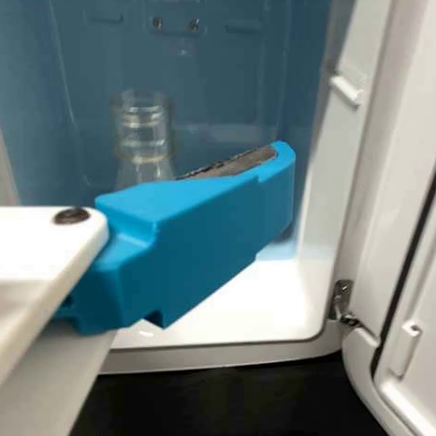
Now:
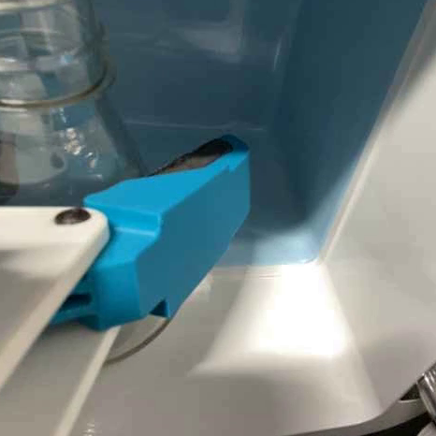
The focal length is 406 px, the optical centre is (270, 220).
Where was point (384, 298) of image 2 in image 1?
[317, 259]
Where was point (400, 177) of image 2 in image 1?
[317, 188]
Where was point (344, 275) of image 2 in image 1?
[305, 258]
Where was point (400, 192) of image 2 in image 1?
[318, 196]
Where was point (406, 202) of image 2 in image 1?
[320, 201]
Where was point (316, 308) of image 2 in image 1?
[290, 282]
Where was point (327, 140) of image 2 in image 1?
[296, 181]
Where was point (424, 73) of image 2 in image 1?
[319, 135]
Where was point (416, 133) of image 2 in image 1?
[320, 164]
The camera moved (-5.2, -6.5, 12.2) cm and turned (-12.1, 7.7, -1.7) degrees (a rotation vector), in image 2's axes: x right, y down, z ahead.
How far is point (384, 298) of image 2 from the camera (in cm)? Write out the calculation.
Match in image 1: (317, 259)
Lens distortion: small
Without the rotation = (317, 259) rotated by (12.1, -7.7, 1.7) degrees = (262, 173)
Disparity in y = 173 − 298 = -125 px
Pixels from centre = 173 − 220 = -47 px
Depth = (focal length × move down − pixels from centre × move ahead) / disparity = (406 × (-6.5) − (-47) × 12.2) / (-125) = (-2639 − (-573.4)) / (-125) = -2065.6 / (-125) = 16.5 cm
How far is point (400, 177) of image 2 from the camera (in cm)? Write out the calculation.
Match in image 1: (317, 188)
Lens distortion: small
Without the rotation = (317, 188) rotated by (12.1, -7.7, 1.7) degrees = (265, 100)
Disparity in x = 265 − 400 = -135 px
Pixels from centre = 265 − 270 = -5 px
Depth = (focal length × move right − pixels from centre × move ahead) / disparity = (406 × (-5.2) − (-5) × 12.2) / (-135) = (-2111.2 − (-61)) / (-135) = -2050.2 / (-135) = 15.2 cm
